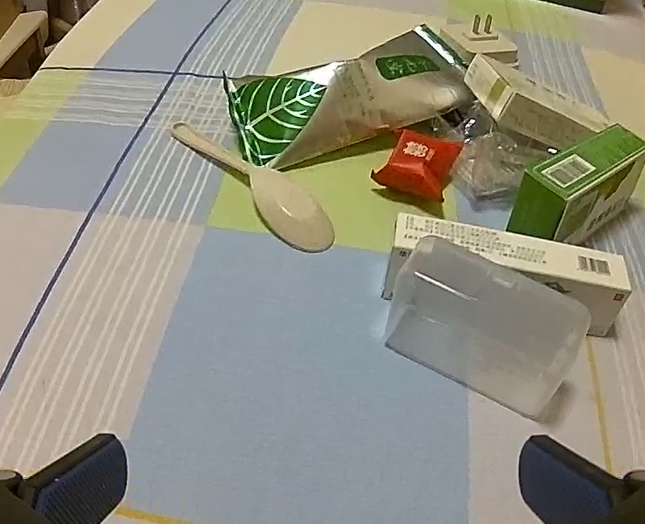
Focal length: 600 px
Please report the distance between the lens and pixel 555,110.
Pixel 555,110 has a depth from the camera of 14.1 in.
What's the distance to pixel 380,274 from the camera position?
The camera sees pixel 380,274 at a depth of 12.7 in.
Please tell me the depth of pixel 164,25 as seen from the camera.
The depth of pixel 164,25 is 20.2 in.
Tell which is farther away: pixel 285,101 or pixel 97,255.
Between pixel 285,101 and pixel 97,255, the one lying at greater depth is pixel 285,101.
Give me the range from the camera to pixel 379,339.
Seen from the camera, pixel 379,339 lies at a depth of 11.4 in.
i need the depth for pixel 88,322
The z-distance from the camera to pixel 88,322 is 11.2 in.
